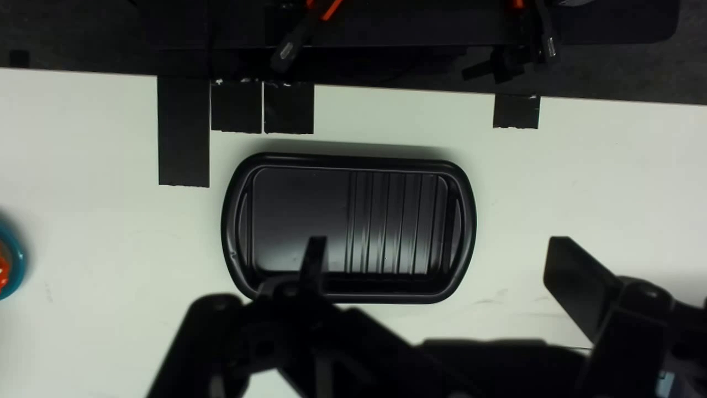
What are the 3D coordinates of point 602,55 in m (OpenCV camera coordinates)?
(0.744, -0.437, 1.223)

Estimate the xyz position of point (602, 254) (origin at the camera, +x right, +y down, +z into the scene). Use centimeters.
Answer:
(28.7, 6.3, 47.1)

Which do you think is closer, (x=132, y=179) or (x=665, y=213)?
(x=132, y=179)

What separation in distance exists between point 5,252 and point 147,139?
0.172 metres

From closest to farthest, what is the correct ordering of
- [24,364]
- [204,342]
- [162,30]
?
[204,342]
[162,30]
[24,364]

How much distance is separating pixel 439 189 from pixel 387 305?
14.3 centimetres

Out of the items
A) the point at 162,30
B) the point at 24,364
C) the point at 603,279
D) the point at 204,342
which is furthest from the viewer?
the point at 24,364

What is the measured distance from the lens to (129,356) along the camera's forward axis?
1.464 ft

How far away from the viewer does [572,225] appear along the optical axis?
0.461 meters

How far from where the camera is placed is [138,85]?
393mm

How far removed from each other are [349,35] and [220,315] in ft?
1.240

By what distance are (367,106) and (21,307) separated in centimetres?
41.7

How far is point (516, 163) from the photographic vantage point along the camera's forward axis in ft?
1.447

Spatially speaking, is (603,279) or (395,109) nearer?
(603,279)

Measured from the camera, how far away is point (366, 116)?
0.417 meters

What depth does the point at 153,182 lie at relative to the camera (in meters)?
0.412

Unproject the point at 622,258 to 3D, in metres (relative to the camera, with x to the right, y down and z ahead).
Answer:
(0.312, 0.068, 0.474)

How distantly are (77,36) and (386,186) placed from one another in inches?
43.05

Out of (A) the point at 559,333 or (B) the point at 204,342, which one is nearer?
(B) the point at 204,342

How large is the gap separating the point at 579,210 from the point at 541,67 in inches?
6.46

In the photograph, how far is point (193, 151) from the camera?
1.342 feet

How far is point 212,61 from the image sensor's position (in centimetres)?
41.1

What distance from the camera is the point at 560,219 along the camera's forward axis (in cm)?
45.8
